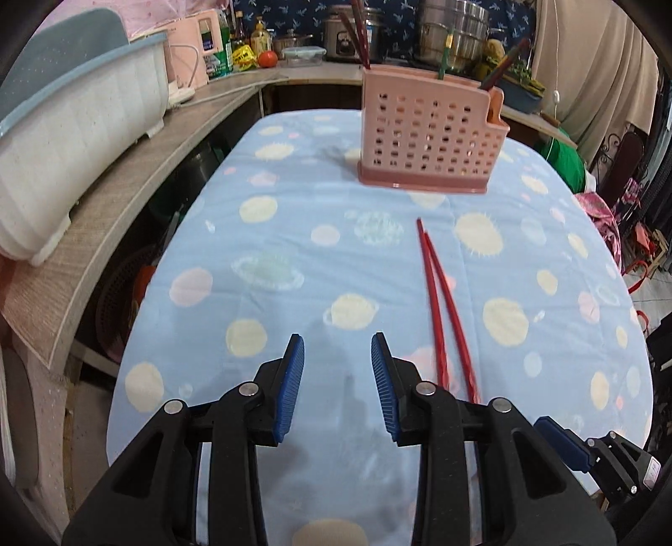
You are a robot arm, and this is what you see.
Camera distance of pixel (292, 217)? Pixel (292, 217) sits 273 mm from the camera.
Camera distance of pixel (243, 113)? Pixel (243, 113) is at a depth of 582 mm.
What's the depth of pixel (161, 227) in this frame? Pixel (161, 227) lies at roughly 507 mm from the camera.
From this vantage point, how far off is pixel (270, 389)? The z-distance from the camera to pixel (270, 389) is 79 mm.
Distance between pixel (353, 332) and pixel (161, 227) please Pixel (161, 227) lies at a distance from pixel (353, 332) of about 551 mm.
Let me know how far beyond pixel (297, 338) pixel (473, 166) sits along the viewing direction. From the viewpoint, pixel (473, 166) is farther than pixel (297, 338) by approximately 161 mm.
